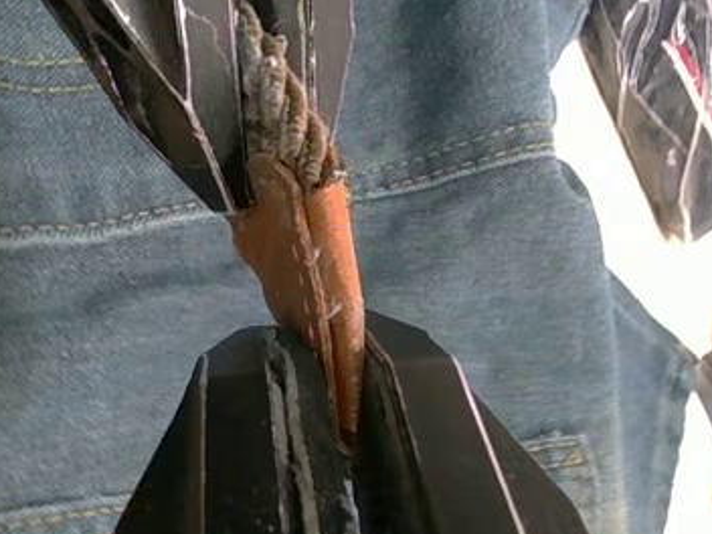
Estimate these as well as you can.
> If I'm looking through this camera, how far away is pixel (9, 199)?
144 mm
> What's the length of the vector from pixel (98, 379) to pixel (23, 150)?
47 mm
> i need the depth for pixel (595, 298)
252 mm
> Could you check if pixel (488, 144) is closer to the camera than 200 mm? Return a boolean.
false
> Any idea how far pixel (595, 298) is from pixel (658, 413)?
144 mm
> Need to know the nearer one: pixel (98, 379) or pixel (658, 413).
pixel (98, 379)
